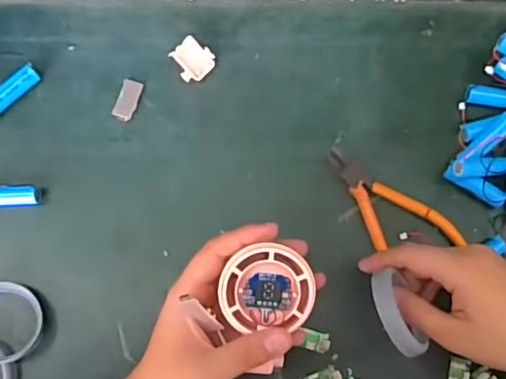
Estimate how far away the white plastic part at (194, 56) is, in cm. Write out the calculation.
Edge pixels: (176, 46), (205, 77)
Physical span ≈ 3.3 cm
Span in pixels = √((205 − 176)² + (77 − 46)²) = 42 px
Focal length ≈ 560 px
Depth = focal length × physical span / span in pixels = 560 × 3.3 / 42 = 44.0 cm
